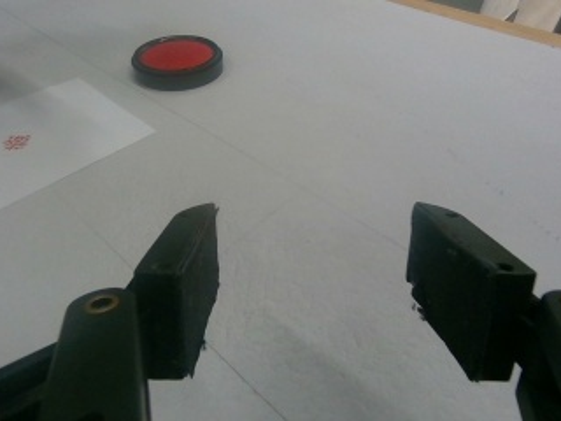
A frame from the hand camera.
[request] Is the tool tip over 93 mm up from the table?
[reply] no
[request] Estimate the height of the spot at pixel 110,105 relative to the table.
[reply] 0 mm
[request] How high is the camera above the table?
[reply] 140 mm
